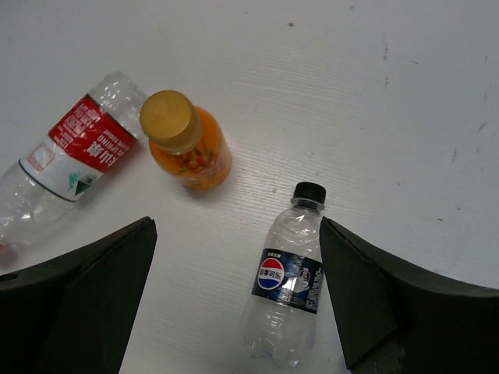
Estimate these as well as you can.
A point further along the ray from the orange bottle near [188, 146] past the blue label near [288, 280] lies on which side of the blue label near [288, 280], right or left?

right

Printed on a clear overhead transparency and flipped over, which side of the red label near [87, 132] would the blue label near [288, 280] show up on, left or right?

left

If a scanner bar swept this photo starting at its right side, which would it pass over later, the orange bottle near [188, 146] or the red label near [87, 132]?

the red label

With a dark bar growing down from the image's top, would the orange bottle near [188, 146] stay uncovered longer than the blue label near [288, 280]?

no

